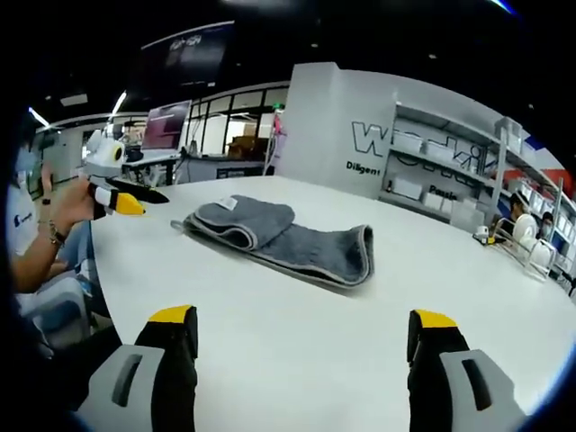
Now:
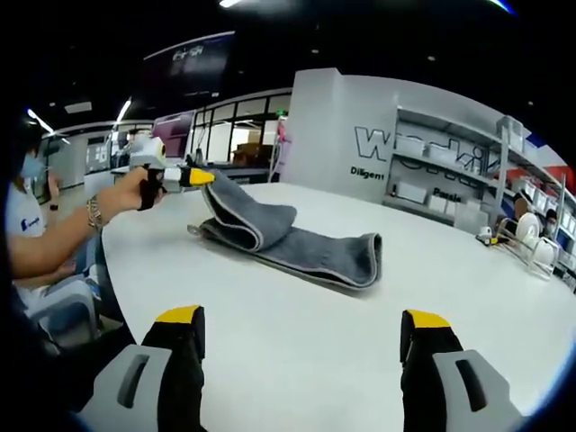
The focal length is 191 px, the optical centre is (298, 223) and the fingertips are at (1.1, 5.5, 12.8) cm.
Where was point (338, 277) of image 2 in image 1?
[327, 275]
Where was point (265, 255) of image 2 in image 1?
[255, 251]
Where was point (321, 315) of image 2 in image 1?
[311, 315]
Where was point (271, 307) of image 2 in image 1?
[261, 307]
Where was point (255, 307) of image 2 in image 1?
[245, 307]
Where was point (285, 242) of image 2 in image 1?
[275, 239]
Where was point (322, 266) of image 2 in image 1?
[311, 263]
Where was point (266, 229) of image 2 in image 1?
[260, 229]
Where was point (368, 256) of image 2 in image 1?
[359, 251]
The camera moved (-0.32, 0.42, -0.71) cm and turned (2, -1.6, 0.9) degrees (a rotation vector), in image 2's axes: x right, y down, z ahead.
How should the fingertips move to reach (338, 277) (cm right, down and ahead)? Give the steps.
Match in image 1: (327, 275)
Lens distortion: small
With the camera's turn undone = (327, 275) rotated by (-2, 1.6, -0.9) degrees = (334, 282)
Disparity in y = 282 - 277 = 5 px, too small to triangulate
Estimated depth: about 28.1 cm
Right of the camera: about 6.1 cm
Down from the camera: about 8.2 cm
Offset = (right, down, depth) - fingertips = (6.1, 8.2, 28.1) - (1.1, 5.5, 12.8) = (5.0, 2.7, 15.3) cm
Between the fingers? no
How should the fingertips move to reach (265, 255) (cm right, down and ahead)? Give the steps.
Match in image 1: (255, 251)
Lens distortion: small
With the camera's turn undone = (255, 251) rotated by (-2, 1.6, -0.9) degrees = (261, 258)
Disparity in x = 261 - 265 = -4 px, too small to triangulate
Estimated depth: about 32.6 cm
Right of the camera = (x - centre x) * depth / focal length = (265 - 298) * 32.6 / 191 = -5.6 cm
Down from the camera = (y - centre y) * depth / focal length = (255 - 223) * 32.6 / 191 = 5.5 cm
Offset = (right, down, depth) - fingertips = (-5.6, 5.5, 32.6) - (1.1, 5.5, 12.8) = (-6.7, 0.0, 19.8) cm
Between the fingers? no
